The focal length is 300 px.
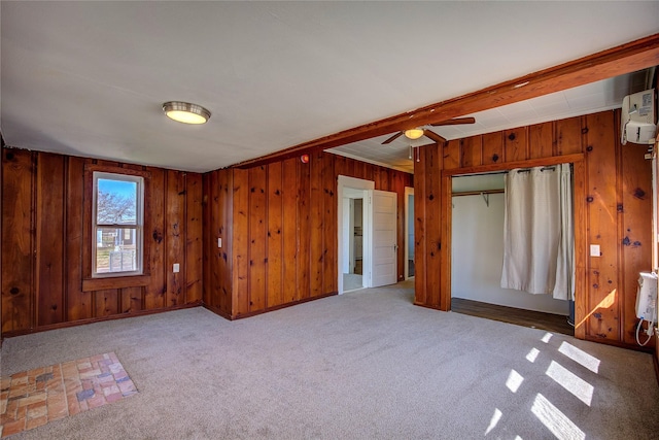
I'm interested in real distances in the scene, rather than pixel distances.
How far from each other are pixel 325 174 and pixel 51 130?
3.68 m

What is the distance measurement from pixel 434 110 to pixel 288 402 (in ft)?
7.53

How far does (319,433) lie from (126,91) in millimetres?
2435

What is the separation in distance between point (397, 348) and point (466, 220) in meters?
2.96

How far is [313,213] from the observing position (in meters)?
5.33

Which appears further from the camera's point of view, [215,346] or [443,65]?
[215,346]

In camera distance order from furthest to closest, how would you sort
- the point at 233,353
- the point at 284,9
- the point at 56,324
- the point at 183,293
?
the point at 183,293 > the point at 56,324 > the point at 233,353 > the point at 284,9

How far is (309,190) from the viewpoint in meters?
5.26

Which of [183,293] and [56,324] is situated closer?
[56,324]

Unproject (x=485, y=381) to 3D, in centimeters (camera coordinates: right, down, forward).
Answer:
(128, 133, 250)

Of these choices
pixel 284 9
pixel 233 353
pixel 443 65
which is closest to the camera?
pixel 284 9

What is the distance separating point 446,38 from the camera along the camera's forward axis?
1318 millimetres

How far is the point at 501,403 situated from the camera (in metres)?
2.21

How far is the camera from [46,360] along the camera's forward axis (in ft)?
9.68

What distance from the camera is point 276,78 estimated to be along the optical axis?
1707mm

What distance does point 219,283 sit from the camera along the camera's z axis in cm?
459

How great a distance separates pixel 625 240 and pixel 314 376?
3496 millimetres

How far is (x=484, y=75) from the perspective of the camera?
5.31ft

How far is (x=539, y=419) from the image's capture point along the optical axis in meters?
2.03

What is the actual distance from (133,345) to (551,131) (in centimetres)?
541

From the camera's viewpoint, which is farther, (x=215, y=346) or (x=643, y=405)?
(x=215, y=346)

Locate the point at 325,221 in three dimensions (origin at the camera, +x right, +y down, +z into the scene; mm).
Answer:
(-65, 19, 5531)

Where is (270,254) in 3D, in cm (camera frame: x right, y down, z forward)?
(-92, 53, 472)
